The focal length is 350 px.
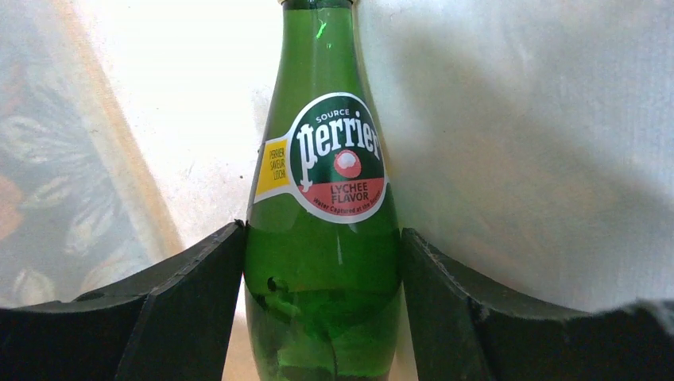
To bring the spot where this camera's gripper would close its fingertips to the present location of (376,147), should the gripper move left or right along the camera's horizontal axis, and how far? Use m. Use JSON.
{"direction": "right", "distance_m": 0.020}

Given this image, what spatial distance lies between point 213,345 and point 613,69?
14.1 cm

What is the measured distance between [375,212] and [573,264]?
0.227 feet

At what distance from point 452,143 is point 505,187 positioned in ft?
0.08

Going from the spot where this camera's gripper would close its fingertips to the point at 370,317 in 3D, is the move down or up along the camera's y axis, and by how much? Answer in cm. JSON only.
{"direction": "down", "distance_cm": 2.6}

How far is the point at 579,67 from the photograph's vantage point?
0.10 metres

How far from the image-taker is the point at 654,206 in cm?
9.8

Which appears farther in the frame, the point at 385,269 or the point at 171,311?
the point at 385,269

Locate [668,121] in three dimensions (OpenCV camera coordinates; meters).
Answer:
(0.088, -0.020, 0.090)

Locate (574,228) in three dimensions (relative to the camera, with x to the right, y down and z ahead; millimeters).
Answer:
(79, 11, 112)

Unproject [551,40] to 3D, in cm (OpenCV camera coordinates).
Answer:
(6.4, -4.6, 10.0)

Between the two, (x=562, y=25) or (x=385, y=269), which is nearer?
(x=562, y=25)

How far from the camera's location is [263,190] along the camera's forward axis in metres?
0.12

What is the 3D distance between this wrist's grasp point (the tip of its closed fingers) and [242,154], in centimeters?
5.5

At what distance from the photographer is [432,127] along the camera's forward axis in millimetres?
130

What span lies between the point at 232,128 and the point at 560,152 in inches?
5.17

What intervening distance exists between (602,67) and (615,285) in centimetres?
6.8

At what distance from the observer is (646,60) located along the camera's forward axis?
0.293 feet

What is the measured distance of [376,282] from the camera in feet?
0.40

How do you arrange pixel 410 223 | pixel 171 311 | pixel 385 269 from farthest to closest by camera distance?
pixel 410 223 → pixel 385 269 → pixel 171 311

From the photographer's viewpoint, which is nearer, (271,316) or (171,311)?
(171,311)

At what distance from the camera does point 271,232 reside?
0.12 m

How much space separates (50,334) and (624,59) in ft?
0.45

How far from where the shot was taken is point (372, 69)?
13.9cm

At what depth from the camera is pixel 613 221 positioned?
105mm

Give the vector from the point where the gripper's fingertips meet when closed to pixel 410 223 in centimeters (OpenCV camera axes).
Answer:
(3.8, -0.4, 0.2)

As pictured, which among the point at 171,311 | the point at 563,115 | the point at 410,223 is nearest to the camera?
the point at 171,311
